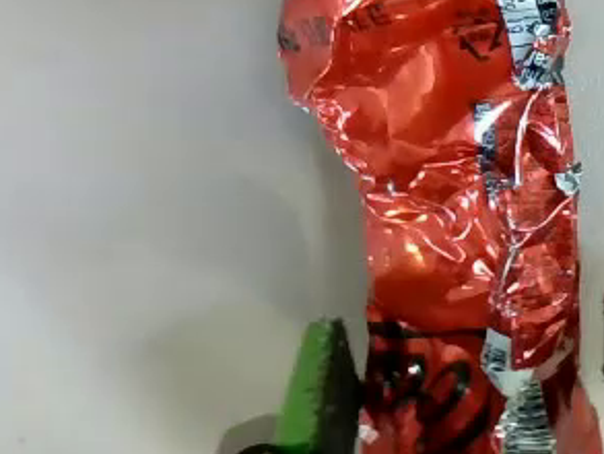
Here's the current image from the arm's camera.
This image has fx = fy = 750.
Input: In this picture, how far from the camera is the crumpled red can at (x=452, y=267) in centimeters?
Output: About 13 cm.
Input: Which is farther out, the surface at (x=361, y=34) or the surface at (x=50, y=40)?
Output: The surface at (x=50, y=40).
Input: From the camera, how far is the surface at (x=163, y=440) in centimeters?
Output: About 19 cm.
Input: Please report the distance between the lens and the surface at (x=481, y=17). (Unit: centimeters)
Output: About 11 cm.
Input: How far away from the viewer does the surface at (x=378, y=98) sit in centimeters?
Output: About 12 cm.
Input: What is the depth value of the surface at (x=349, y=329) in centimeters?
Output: About 18 cm.
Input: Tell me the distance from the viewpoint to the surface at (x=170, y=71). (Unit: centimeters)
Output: About 17 cm.
